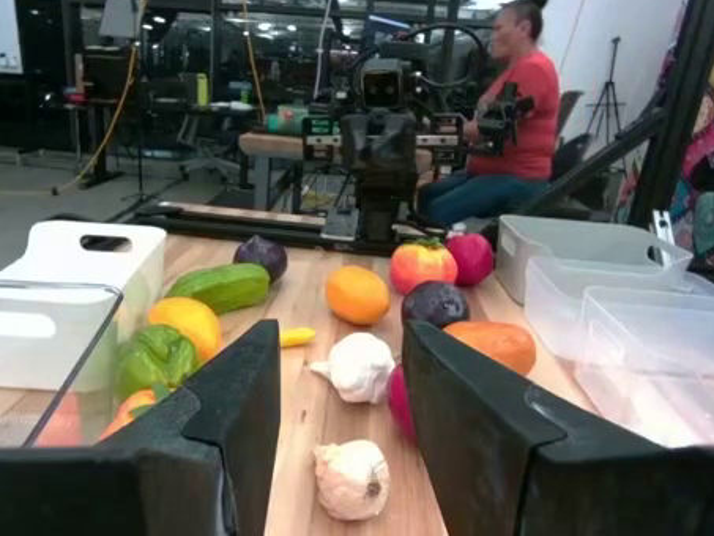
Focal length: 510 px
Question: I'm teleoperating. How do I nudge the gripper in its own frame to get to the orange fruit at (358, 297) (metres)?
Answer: Go 0.054 metres to the right, 0.161 metres down and 0.384 metres forward.

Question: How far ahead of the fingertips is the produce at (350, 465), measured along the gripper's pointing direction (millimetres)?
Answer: Something like 141 millimetres.

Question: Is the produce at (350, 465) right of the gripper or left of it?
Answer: Easy: right.

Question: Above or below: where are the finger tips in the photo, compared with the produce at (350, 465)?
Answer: The finger tips appear above the produce at (350, 465) in the photo.

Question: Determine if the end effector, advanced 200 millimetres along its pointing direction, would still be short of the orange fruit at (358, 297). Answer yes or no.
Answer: yes

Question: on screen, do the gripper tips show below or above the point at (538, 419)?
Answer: The gripper tips appear above the point at (538, 419) in the image.

